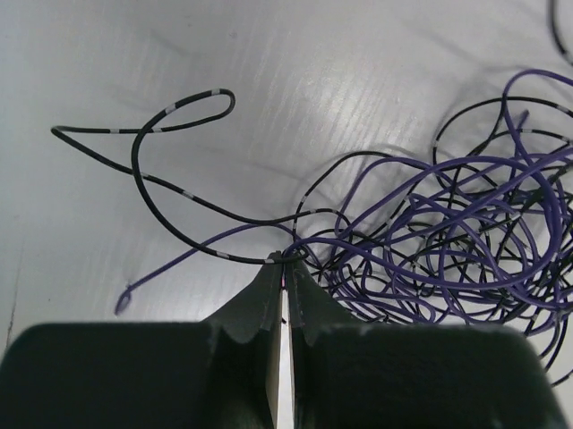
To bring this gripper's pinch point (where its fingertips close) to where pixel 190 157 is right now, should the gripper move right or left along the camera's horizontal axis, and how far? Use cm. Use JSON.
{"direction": "left", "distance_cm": 3.5}

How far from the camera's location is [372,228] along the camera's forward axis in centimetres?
15.8

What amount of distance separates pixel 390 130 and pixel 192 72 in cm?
8.3

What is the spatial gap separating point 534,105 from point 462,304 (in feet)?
0.318

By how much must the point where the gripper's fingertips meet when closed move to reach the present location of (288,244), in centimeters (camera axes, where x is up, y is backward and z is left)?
(0.8, -1.4, -0.7)

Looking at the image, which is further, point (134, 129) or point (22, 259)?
point (22, 259)

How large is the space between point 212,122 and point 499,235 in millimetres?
138

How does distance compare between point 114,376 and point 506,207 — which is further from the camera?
point 506,207

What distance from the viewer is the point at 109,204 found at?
15.5 centimetres

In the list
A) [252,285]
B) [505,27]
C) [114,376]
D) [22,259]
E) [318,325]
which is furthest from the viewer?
[22,259]

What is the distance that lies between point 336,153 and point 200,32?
70 mm

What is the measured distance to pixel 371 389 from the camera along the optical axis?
28 mm

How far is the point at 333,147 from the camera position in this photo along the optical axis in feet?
0.477

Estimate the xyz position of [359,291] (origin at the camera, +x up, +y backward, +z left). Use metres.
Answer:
(-0.032, -0.163, -0.039)

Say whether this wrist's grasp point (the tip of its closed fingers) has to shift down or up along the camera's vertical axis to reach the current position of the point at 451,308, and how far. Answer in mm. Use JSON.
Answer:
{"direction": "down", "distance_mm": 23}

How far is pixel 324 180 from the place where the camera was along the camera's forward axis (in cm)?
15.1

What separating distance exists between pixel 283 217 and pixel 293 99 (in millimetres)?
50

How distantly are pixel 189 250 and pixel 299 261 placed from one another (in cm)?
6.1

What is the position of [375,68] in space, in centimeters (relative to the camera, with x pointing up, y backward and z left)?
(6.2, -13.4, -3.9)

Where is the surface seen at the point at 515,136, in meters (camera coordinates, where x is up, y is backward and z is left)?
(0.037, -0.138, -0.098)

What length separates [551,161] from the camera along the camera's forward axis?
12.6cm

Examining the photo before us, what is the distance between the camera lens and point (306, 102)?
0.138 metres

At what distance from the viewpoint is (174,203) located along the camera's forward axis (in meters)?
0.154

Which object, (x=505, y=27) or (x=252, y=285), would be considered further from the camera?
(x=505, y=27)

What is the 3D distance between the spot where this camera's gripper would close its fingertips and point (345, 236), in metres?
0.035

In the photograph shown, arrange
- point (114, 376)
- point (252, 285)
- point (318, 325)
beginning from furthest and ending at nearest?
point (252, 285)
point (318, 325)
point (114, 376)

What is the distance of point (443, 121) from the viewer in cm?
14.2
